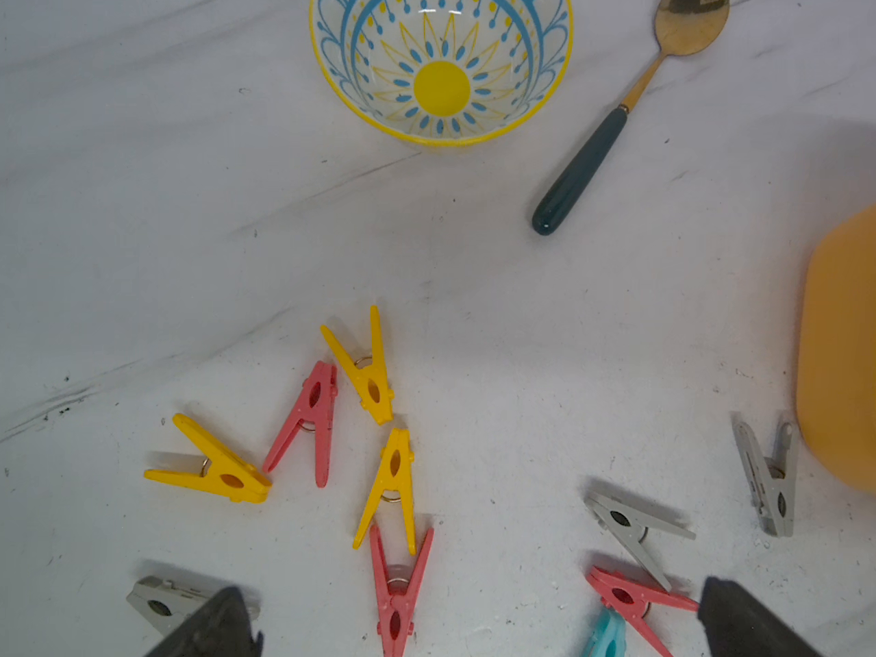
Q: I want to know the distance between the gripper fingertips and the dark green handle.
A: 0.206 metres
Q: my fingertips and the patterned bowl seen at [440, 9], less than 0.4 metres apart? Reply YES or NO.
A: YES
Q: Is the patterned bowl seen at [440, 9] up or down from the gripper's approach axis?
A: up
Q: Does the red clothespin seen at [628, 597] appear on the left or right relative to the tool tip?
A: right
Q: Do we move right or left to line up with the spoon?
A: right
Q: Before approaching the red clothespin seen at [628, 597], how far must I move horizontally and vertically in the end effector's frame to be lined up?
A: 0.083 metres right, 0.121 metres down
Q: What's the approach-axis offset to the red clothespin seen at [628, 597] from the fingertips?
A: 0.087 metres
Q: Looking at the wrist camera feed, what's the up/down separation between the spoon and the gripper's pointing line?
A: 0.121 metres up
